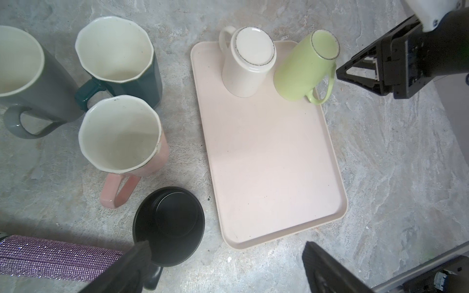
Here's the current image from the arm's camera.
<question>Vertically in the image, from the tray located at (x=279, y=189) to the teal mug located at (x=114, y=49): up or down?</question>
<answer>Up</answer>
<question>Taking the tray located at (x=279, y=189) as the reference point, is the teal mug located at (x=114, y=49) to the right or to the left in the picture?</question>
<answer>Left</answer>
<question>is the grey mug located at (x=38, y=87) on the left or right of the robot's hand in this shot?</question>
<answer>Left</answer>
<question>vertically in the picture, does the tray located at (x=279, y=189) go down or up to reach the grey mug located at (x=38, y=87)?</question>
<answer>Up</answer>
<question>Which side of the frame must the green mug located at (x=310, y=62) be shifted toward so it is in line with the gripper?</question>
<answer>Left</answer>
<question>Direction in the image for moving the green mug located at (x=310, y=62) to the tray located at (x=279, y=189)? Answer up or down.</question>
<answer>Down</answer>
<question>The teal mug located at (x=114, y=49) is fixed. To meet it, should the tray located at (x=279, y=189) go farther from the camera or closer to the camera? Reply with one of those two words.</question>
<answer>Closer</answer>
